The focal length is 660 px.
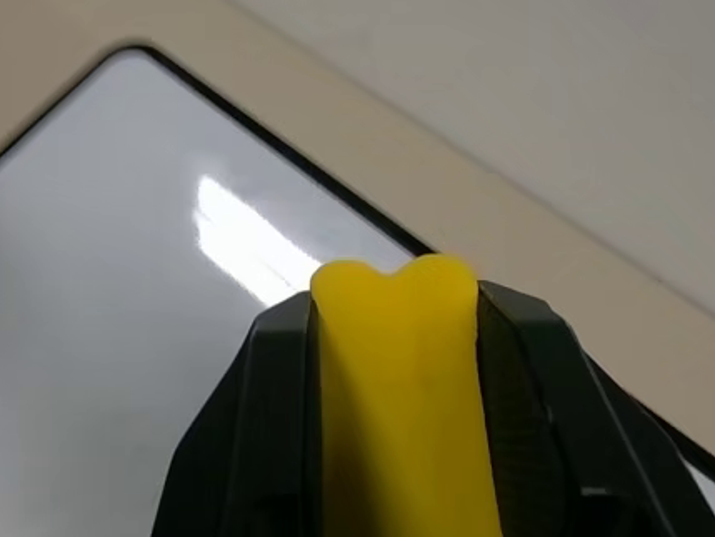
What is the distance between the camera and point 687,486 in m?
0.064

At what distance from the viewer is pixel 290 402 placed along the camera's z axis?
2.71 inches

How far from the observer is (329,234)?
0.561 ft

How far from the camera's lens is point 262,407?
0.068 metres

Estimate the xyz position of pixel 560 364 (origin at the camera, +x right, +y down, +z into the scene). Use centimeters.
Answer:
(2.2, 1.1, 7.4)

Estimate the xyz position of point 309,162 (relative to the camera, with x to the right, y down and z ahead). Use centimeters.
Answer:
(-1.3, -2.9, 18.0)

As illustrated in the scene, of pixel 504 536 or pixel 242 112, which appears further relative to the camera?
pixel 242 112

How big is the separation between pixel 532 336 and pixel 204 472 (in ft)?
0.132

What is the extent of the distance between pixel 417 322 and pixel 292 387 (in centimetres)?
2.8

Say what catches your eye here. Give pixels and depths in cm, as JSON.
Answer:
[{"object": "eraser", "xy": [402, 437], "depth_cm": 8.8}]

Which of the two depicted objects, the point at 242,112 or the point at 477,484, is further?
the point at 242,112

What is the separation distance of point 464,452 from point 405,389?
0.011 meters

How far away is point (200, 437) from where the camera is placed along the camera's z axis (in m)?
0.068

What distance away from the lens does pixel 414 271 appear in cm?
9.7

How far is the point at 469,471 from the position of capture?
86 mm

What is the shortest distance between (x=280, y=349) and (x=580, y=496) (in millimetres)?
36

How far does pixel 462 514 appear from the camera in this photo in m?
0.084
